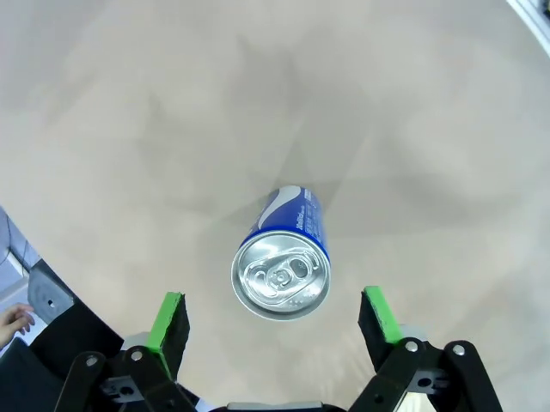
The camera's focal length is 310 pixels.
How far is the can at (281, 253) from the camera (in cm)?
15.5
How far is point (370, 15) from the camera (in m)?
0.230
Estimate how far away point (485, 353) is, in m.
0.302
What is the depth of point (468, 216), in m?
0.265
